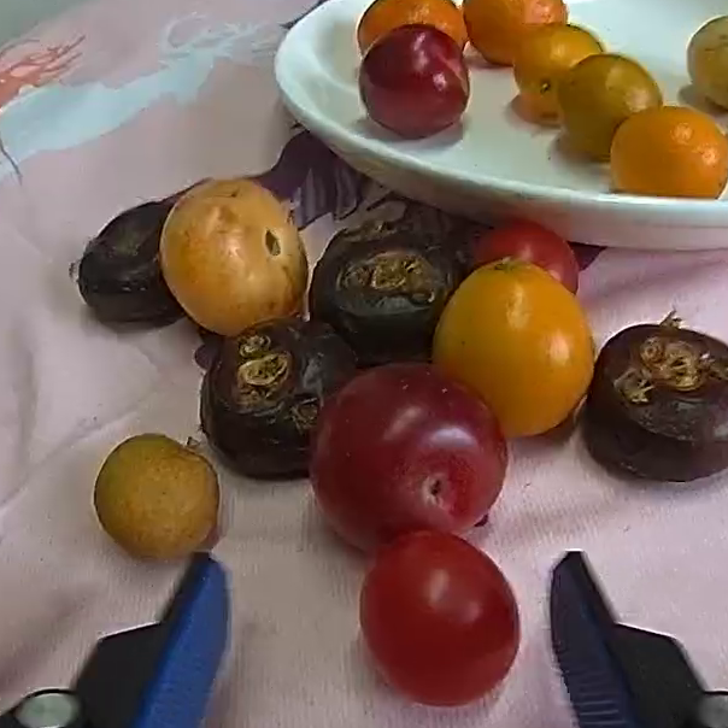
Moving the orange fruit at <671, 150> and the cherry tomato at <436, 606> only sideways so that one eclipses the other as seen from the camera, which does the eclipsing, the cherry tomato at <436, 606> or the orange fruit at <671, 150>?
the cherry tomato
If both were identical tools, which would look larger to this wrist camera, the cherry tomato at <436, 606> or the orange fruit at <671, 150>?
the cherry tomato
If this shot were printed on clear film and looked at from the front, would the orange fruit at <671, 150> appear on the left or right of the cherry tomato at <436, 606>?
right
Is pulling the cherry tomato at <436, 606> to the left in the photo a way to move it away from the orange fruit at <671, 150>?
yes
